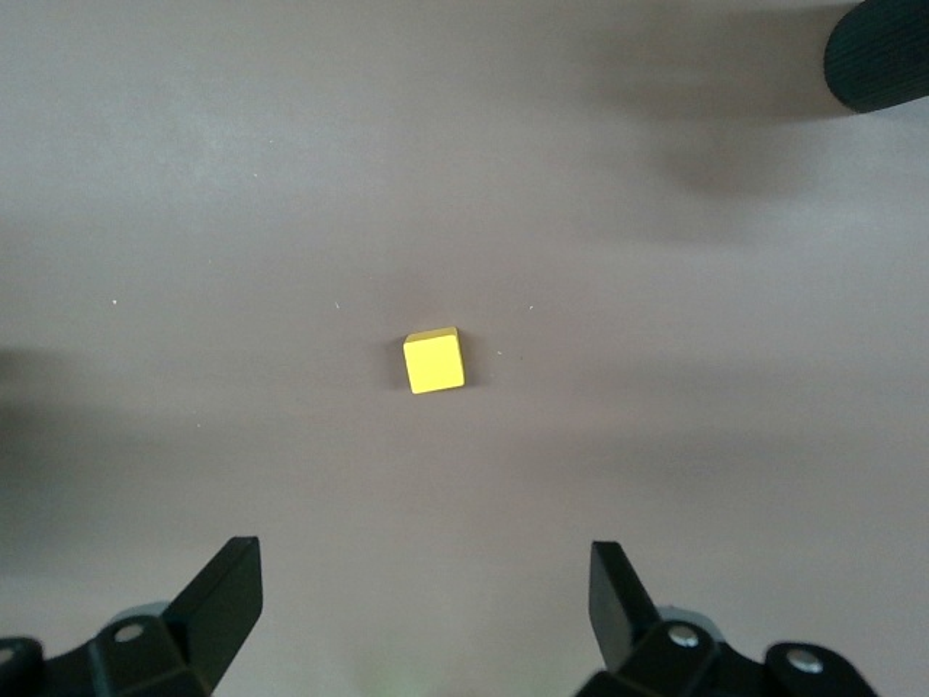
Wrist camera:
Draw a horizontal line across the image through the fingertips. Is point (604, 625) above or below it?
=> below
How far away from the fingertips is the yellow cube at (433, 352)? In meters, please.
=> 0.36 m
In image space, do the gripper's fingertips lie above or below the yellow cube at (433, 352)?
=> below
